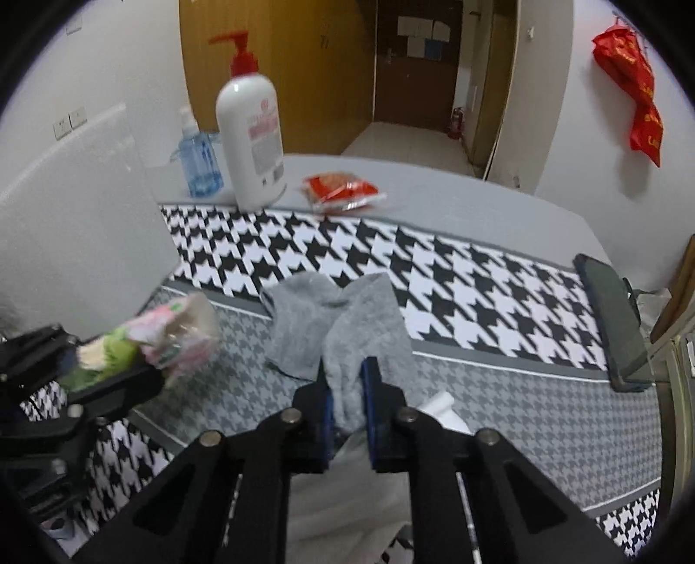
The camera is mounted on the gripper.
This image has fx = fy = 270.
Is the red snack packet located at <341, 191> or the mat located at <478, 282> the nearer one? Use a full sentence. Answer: From the camera's viewpoint, the closer of the red snack packet located at <341, 191> and the mat located at <478, 282> is the mat.
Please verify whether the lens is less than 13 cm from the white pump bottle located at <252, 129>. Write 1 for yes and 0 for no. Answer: 0
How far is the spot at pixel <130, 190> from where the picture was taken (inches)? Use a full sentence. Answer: In this image, the depth of the spot at pixel <130, 190> is roughly 5.4 in.
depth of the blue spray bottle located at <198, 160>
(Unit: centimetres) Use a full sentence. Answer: The distance from the camera to the blue spray bottle located at <198, 160> is 27.0 cm.
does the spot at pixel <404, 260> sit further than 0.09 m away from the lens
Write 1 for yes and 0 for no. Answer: 1
